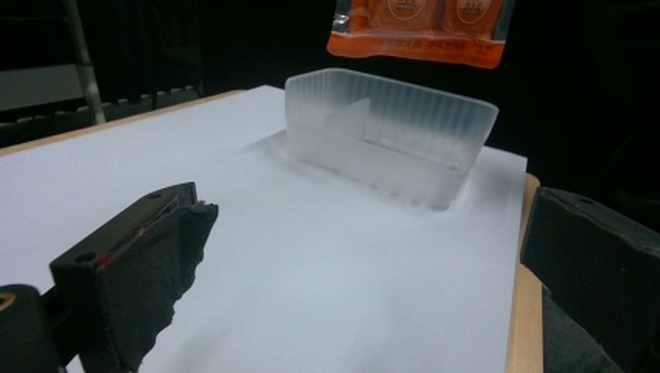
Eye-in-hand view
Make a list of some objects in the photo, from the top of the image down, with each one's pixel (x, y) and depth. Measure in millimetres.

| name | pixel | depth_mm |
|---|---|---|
| orange plastic package | [455, 31] | 316 |
| clear plastic tray | [419, 145] | 475 |

